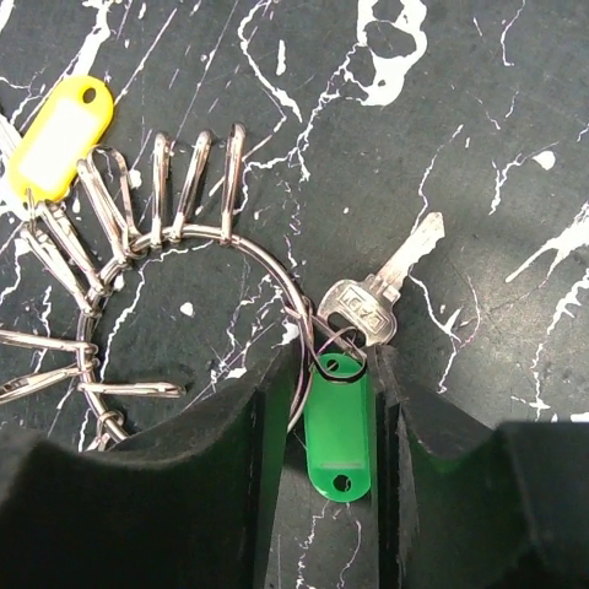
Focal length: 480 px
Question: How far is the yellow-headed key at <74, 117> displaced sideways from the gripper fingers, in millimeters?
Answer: 87 mm left

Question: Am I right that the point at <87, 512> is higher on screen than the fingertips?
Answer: no

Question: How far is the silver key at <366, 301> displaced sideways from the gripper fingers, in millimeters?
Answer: 12 mm right

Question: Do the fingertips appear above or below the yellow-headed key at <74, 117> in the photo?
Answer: below

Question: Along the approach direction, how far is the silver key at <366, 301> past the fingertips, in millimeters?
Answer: 14 mm

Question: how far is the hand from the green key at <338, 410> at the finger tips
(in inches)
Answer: 0.8 in

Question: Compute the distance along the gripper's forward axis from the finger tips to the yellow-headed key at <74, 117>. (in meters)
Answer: 0.071 m

